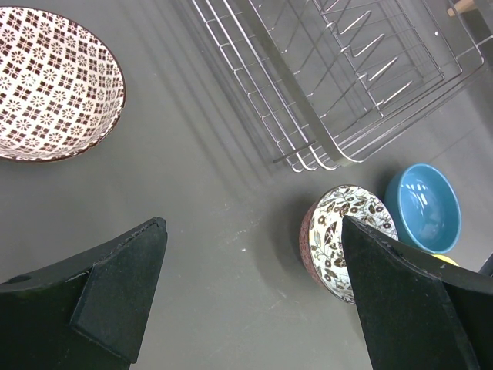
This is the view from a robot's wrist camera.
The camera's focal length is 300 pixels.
Is the pixel column number of the pinkish-brown patterned bowl at column 62, row 85 lower than that of the image's centre column?
A. yes B. no
A.
Compared with the left side of the image, does the right side show less or more of the dish rack at column 336, row 75?
A. more B. less
A.
